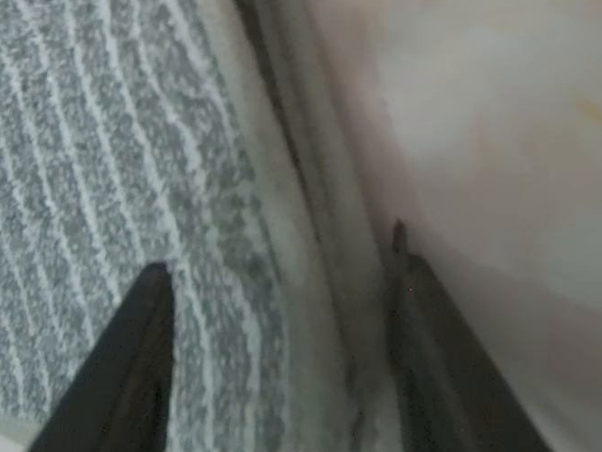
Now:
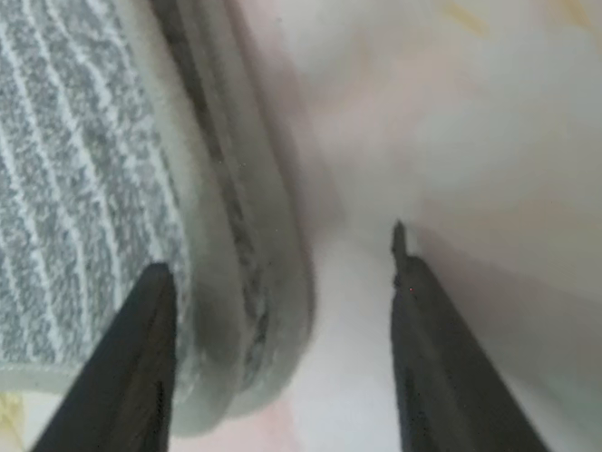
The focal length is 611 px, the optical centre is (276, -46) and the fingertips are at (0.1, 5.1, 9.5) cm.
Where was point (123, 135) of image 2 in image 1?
[209, 203]
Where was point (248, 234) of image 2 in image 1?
[346, 330]
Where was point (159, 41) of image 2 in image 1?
[264, 102]
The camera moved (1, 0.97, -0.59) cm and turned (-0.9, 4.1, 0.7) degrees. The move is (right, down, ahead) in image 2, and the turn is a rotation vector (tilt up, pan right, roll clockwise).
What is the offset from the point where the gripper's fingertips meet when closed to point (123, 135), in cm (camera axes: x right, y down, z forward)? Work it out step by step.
Match in image 1: (209, 203)
Lens distortion: small
With the camera's turn undone = (209, 203) rotated by (0.9, -4.1, -0.7) degrees = (168, 195)
Shift in y = 195 - 135 = 60 px
Pixels from centre = 195 - (-46) = 241 px
Depth = (focal length * move down - pixels from centre * move ahead) / shift = (611 * 0.97 - 241 * (-0.59)) / 60 = (592.67 - (-142.19)) / 60 = 734.86 / 60 = 12.2 cm
Right of the camera ~ -3.1 cm
Down from the camera ~ 3.4 cm
Offset = (right, down, depth) - fingertips = (-3.1, 3.4, 12.2) - (0.1, 5.1, 9.5) = (-3.2, -1.7, 2.7) cm
Between the fingers? no
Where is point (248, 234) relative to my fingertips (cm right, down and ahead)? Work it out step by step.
Match in image 1: (346, 330)
Lens distortion: small
With the camera's turn undone = (346, 330) rotated by (0.9, -4.1, -0.7) degrees = (306, 314)
Shift in y = 314 - 234 = 80 px
Pixels from centre = 314 - (-46) = 360 px
Depth = (focal length * move down - pixels from centre * move ahead) / shift = (611 * 0.97 - 360 * (-0.59)) / 80 = (592.67 - (-212.4)) / 80 = 805.07 / 80 = 10.1 cm
Right of the camera ~ -0.5 cm
Down from the camera ~ 4.3 cm
Offset = (right, down, depth) - fingertips = (-0.5, 4.3, 10.1) - (0.1, 5.1, 9.5) = (-0.6, -0.8, 0.6) cm
Between the fingers? maybe
